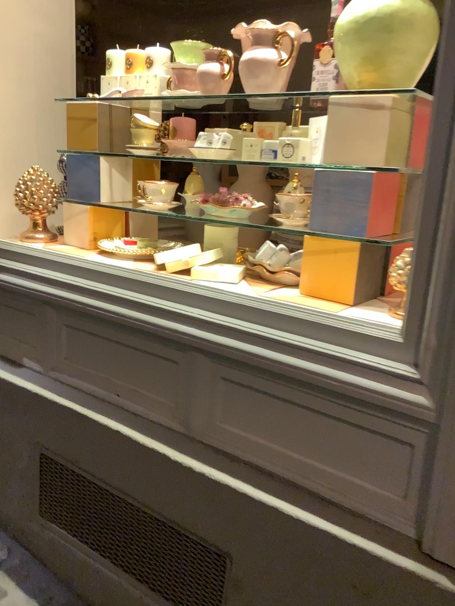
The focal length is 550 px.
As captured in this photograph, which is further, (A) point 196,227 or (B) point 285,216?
(A) point 196,227

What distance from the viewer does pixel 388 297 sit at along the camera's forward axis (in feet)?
4.16

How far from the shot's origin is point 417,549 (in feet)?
3.12

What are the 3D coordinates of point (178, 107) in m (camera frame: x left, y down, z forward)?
(0.15, -0.58, 1.65)

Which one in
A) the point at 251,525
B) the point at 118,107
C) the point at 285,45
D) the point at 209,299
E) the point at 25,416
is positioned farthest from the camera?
the point at 118,107

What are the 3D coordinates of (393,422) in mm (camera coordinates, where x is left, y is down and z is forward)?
(-288, 206, 965)

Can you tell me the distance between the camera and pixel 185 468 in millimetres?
1180

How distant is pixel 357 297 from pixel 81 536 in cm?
97

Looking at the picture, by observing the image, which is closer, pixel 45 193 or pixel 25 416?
pixel 25 416

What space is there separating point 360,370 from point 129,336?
591 millimetres

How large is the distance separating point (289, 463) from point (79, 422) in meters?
0.56

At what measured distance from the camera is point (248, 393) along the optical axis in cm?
116

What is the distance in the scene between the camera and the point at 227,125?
1.58 m

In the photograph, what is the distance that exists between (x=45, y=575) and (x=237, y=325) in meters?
0.98

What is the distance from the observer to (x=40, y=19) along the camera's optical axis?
1.83 meters

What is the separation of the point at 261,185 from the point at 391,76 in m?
0.93

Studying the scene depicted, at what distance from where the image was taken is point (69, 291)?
1434mm

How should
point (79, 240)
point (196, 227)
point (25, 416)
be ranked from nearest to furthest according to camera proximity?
point (25, 416), point (79, 240), point (196, 227)

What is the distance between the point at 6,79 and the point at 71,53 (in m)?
0.31

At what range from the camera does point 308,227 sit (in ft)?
4.26

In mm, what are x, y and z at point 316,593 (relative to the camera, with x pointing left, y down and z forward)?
(-164, 539, 1034)

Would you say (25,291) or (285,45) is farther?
(25,291)

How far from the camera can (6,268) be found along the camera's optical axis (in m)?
1.60
